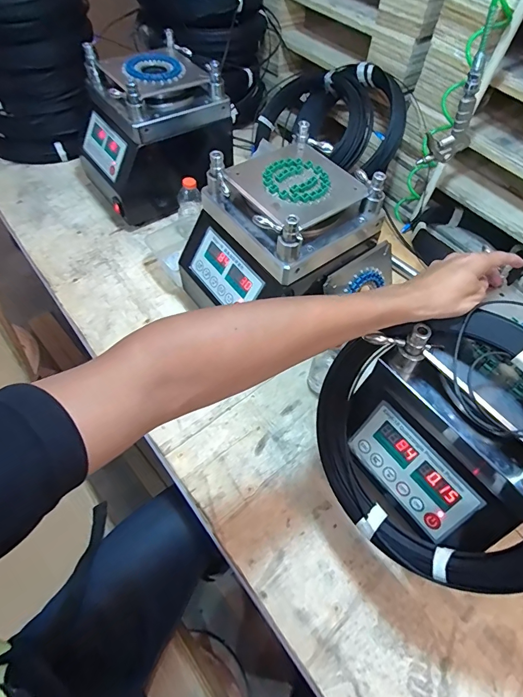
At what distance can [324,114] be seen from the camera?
40.31 inches

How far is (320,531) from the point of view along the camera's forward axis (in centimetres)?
58.5

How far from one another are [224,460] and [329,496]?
168 millimetres

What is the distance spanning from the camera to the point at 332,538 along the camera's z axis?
580mm

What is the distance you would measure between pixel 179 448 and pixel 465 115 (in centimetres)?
71.5

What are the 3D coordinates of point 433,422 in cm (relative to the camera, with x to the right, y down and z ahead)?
(25.1, 10.6, 56.2)

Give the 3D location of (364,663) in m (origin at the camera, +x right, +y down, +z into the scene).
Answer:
(0.128, 0.379, 0.512)

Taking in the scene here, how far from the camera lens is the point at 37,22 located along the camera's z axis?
715mm

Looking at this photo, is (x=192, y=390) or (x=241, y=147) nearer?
(x=192, y=390)

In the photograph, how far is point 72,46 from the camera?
762mm

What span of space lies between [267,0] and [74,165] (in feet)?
2.305

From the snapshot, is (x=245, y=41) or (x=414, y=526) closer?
(x=414, y=526)

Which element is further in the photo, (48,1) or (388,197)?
(388,197)

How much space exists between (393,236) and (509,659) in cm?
76.8

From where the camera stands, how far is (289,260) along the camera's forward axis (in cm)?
54.1

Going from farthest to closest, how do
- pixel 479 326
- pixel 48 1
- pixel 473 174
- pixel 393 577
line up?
pixel 473 174 → pixel 48 1 → pixel 393 577 → pixel 479 326

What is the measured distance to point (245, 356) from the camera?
0.311 metres

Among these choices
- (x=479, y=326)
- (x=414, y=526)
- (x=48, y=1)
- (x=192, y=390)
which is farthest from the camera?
(x=48, y=1)

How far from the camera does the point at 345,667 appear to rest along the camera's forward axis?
51.1cm

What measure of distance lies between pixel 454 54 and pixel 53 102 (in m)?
0.876

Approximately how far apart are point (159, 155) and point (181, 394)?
0.674 meters

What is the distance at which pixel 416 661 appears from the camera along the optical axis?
0.512 metres

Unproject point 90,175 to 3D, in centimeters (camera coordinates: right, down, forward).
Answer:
(-42.3, -43.5, 97.5)
